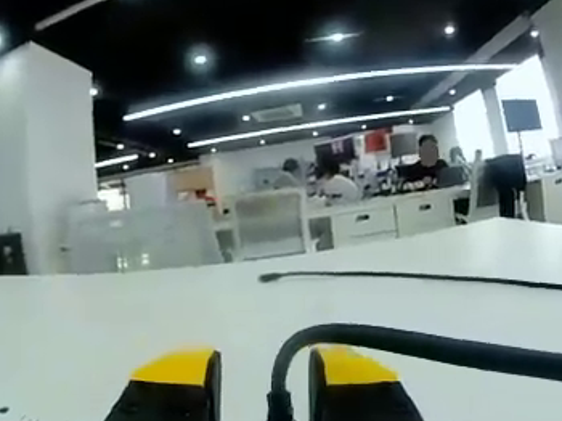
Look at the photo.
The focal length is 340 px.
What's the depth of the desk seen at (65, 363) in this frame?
about 0.25m
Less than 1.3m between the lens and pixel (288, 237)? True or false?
false
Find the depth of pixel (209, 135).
about 4.91m
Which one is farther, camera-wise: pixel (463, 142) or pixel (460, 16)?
pixel (463, 142)
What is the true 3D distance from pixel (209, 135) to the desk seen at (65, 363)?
about 4.90m
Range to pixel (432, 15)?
about 3.34m
